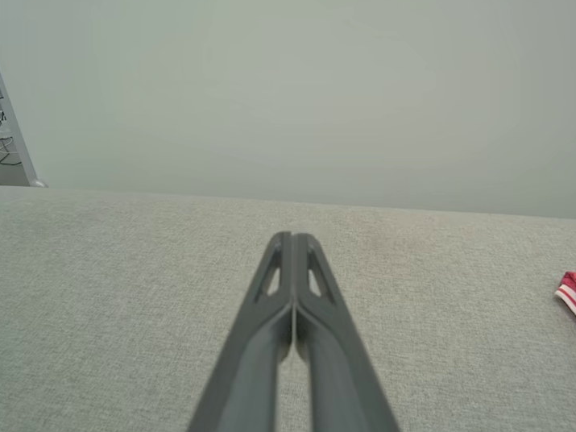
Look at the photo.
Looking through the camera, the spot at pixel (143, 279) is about 339 millimetres away.
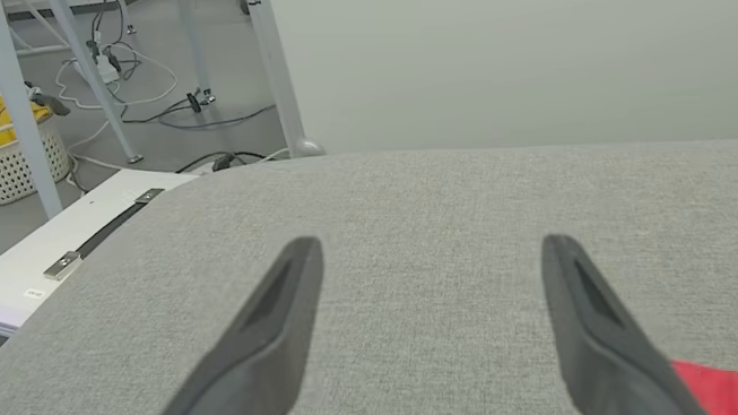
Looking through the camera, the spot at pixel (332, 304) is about 295 millimetres away.
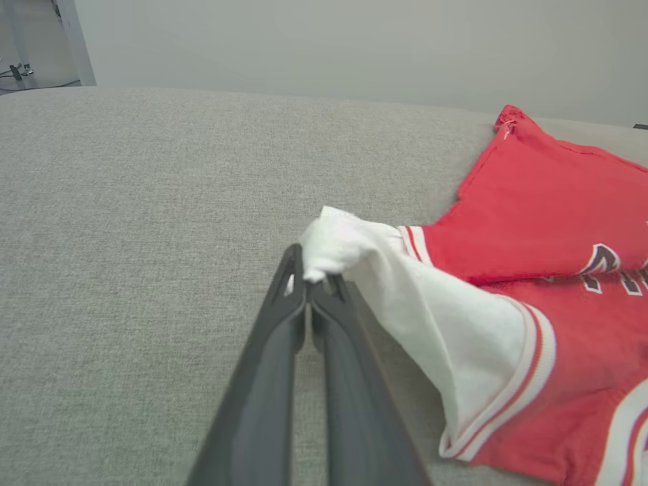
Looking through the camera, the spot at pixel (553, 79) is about 653 millimetres away.
